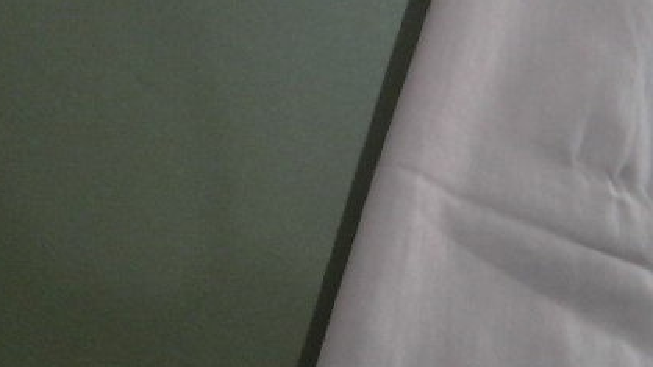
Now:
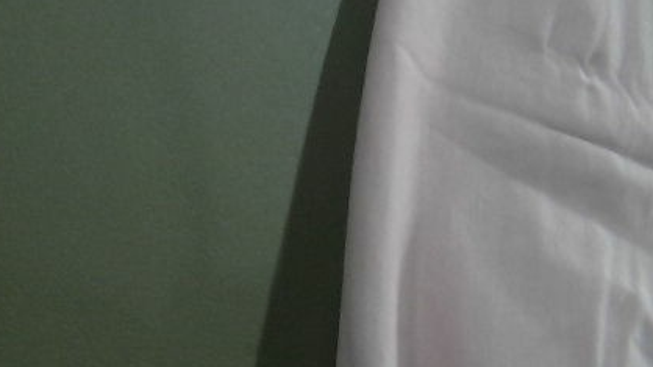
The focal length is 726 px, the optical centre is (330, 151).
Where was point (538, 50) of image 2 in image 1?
[567, 164]
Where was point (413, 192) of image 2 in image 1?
[440, 313]
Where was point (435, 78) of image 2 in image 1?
[464, 195]
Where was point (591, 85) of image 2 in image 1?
[620, 199]
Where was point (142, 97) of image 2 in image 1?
[171, 216]
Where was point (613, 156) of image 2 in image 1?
[641, 273]
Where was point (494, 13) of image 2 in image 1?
[524, 127]
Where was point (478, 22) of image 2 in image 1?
[508, 137]
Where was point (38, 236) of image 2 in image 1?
[61, 362]
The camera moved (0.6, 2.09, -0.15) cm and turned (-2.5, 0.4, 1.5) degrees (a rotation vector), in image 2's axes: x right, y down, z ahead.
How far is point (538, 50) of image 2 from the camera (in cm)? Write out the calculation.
In image 1: (567, 164)
Lens distortion: small
Corrected for the turn = (567, 164) rotated by (2.5, -0.4, -1.5) degrees = (561, 126)
Disparity in y = 126 - 50 = 76 px
Pixels from centre = 126 - 151 = -25 px
Depth = (focal length * move down - pixels from centre * move ahead) / disparity = (726 * 2.09 - (-25) * (-0.15)) / 76 = (1517.34 - 3.75) / 76 = 1513.59 / 76 = 19.9 cm
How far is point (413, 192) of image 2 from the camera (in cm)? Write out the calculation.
In image 1: (440, 313)
Lens distortion: small
Corrected for the turn = (440, 313) rotated by (2.5, -0.4, -1.5) degrees = (438, 277)
Disparity in y = 277 - 192 = 85 px
Pixels from centre = 277 - 151 = 126 px
Depth = (focal length * move down - pixels from centre * move ahead) / disparity = (726 * 2.09 - 126 * (-0.15)) / 85 = (1517.34 - (-18.9)) / 85 = 1536.24 / 85 = 18.1 cm
